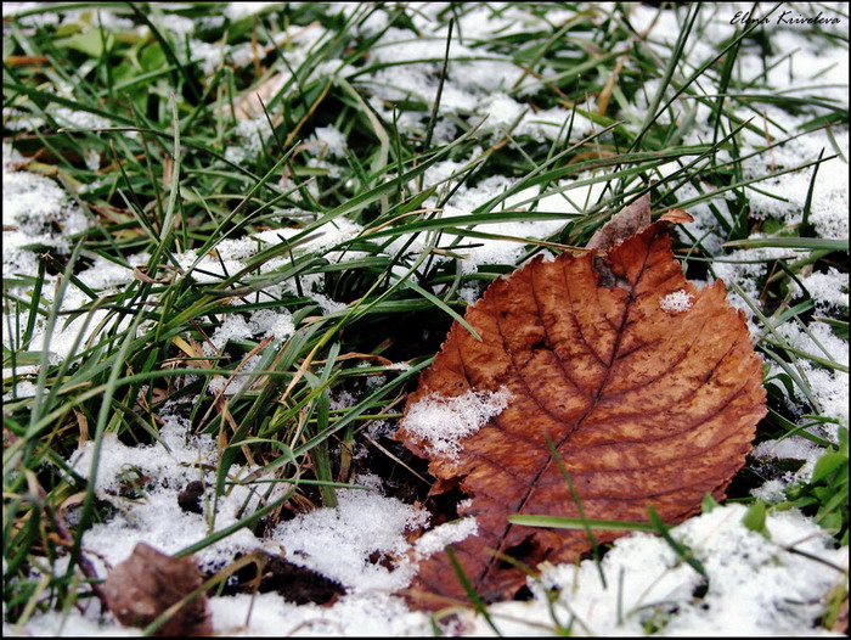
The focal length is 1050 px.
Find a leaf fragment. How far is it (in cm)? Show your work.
Pixel: (590, 406)
Opposite edges: (411, 596), (717, 282)
Apparent span = √((717 - 411)² + (596 - 282)²) = 438 px
Actual span ≈ 8.5 cm
Distance from the camera = focal length × actual span / apparent span = 1050 × 8.5 / 438 = 20.4 cm
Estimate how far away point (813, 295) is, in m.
0.241
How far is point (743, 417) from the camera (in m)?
0.195
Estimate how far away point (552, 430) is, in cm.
20.2
